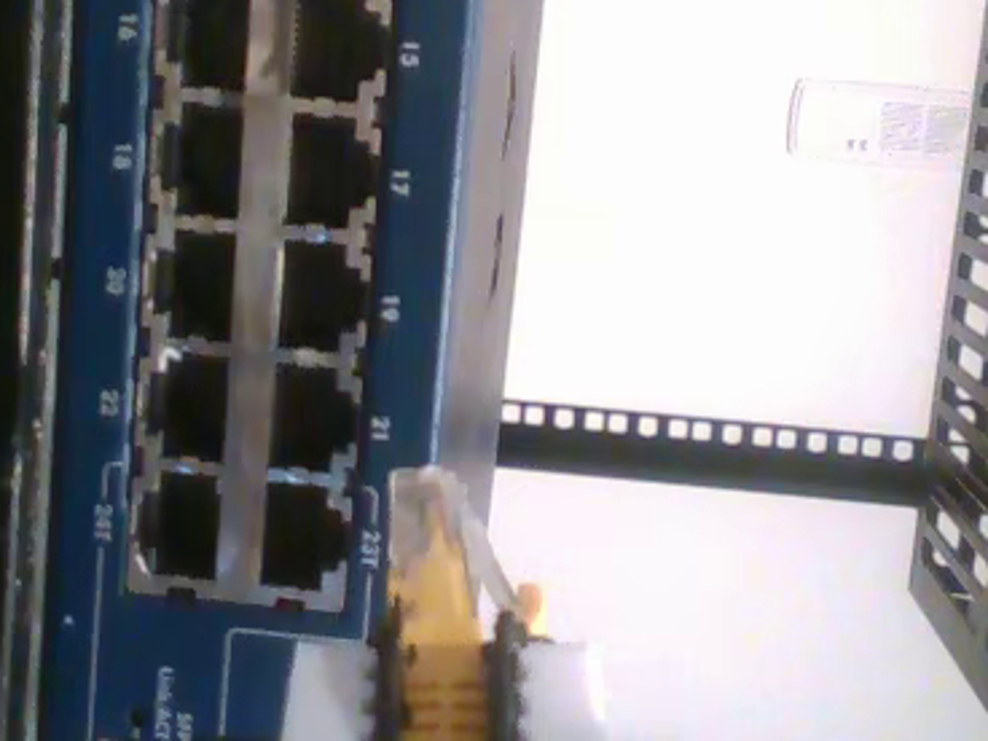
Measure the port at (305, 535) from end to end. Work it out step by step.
Real size ≈ 1.2 cm
Edge pixels: (302, 589), (309, 487)
Size in the image = sqrt((309 - 302)^2 + (589 - 487)^2) = 102 px
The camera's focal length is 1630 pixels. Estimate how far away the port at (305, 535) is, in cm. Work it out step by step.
Depth = focal length * real size / size in the image = 1630 * 1.2 / 102 = 19.2 cm
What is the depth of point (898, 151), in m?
2.555
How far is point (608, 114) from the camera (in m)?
2.401
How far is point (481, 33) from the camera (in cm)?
17.9
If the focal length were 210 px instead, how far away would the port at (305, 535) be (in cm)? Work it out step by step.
Depth = focal length * real size / size in the image = 210 * 1.2 / 102 = 2.5 cm
